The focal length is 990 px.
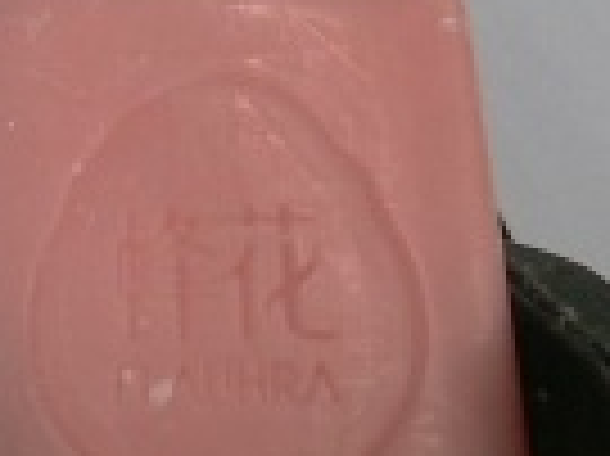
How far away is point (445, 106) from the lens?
8.2cm

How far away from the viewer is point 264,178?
76mm

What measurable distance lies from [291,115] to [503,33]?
0.540 feet

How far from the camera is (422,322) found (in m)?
0.076

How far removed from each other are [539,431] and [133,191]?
3.7 centimetres

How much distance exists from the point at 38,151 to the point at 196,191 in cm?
1.3

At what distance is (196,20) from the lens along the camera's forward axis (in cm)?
7.9

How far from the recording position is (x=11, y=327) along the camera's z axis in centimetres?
7.1

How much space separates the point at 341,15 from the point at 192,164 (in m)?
0.018

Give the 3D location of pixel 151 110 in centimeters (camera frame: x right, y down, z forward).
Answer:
(-1.2, -0.9, 7.6)

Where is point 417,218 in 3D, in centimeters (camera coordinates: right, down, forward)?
(0.8, -0.1, 7.8)

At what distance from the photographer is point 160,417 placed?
0.070 meters

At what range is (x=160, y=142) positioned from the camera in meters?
0.076

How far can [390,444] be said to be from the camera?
7.2 cm

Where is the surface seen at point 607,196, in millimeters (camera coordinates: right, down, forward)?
(62, -6, 222)

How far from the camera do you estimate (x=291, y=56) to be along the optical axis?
7.9cm
